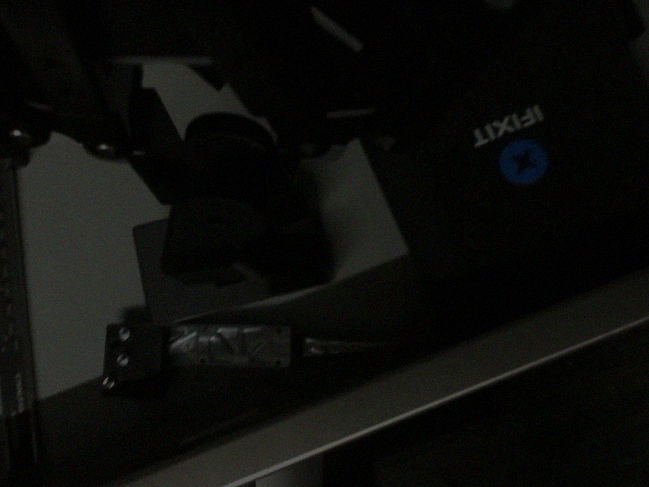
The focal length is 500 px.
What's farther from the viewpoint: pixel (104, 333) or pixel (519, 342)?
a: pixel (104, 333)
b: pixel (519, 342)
a: pixel (104, 333)
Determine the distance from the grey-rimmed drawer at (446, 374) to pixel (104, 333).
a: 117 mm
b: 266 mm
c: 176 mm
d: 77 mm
c: 176 mm
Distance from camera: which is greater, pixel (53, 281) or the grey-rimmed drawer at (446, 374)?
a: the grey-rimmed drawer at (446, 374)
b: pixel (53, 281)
b: pixel (53, 281)
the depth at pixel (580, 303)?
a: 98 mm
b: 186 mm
b: 186 mm
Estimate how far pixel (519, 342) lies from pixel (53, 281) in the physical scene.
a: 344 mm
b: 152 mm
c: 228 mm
c: 228 mm
